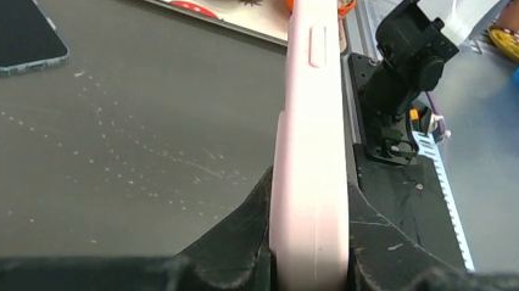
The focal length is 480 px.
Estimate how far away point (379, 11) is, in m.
0.851
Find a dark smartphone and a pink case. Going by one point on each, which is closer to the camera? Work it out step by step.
Dark smartphone: pixel (15, 39), depth ≈ 46.0 cm
Pink case: pixel (311, 218), depth ≈ 7.8 cm
Depths: 7.8 < 46.0
Answer: pink case
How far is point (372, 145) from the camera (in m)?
0.572
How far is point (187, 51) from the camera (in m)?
0.565
